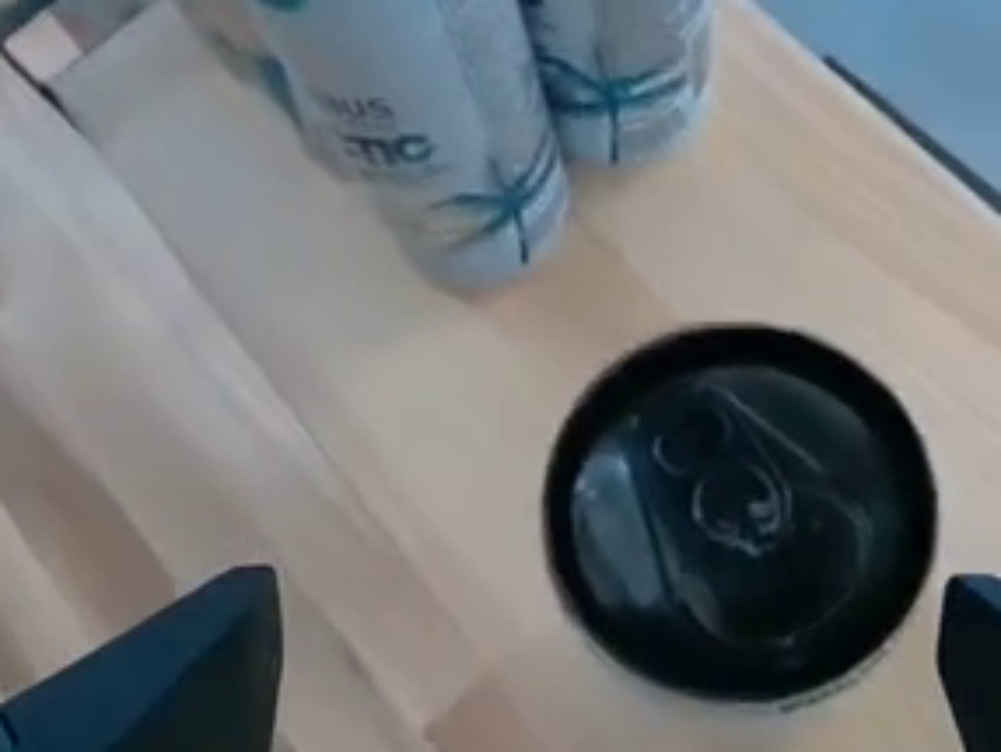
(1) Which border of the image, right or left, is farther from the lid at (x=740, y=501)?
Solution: left
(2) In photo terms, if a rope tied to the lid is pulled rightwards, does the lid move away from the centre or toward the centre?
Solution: away from the centre
